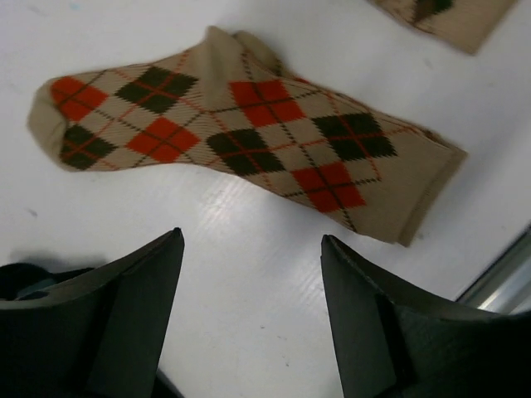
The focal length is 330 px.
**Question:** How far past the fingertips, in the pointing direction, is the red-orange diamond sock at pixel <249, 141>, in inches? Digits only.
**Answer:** 3.7

